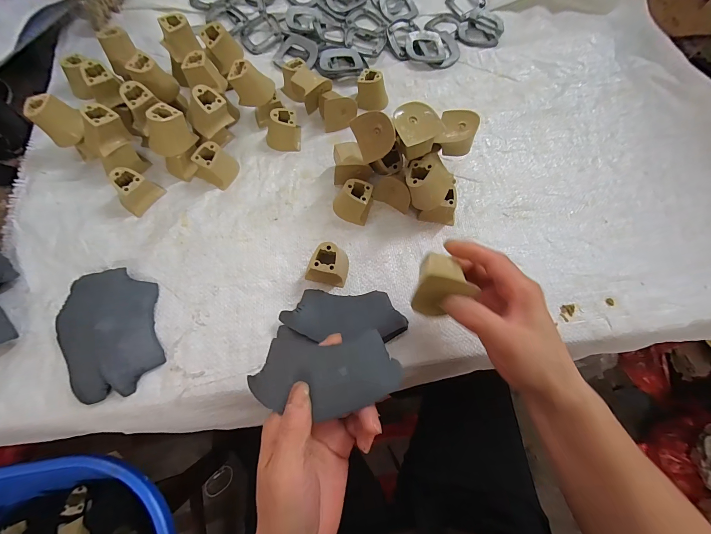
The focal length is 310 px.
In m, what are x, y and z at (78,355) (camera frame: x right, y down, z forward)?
(-0.258, 0.083, 0.287)

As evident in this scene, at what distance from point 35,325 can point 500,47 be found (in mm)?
697

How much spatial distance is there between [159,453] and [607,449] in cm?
95.4

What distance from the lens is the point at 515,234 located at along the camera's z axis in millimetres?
371

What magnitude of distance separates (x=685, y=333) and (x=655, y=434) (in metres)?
0.899

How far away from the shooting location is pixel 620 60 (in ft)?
1.541

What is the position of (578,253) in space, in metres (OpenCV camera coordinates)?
(0.263, -0.016, 0.363)

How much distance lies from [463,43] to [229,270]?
500 millimetres

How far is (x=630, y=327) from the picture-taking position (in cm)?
33.2

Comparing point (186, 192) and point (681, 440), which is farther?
point (681, 440)

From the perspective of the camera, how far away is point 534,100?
446 mm

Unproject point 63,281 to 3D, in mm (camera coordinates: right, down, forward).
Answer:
(-310, 16, 327)

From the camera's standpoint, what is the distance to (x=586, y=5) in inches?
21.77

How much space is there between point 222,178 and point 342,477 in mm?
336

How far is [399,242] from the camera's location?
360 millimetres

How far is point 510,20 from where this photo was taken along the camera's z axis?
0.521 metres

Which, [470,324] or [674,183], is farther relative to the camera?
[674,183]

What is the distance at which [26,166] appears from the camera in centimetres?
37.1

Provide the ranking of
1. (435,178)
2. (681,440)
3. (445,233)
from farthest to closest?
1. (681,440)
2. (445,233)
3. (435,178)

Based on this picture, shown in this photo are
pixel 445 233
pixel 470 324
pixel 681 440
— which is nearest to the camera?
pixel 470 324

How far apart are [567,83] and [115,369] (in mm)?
668

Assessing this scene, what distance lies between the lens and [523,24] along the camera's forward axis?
510 mm
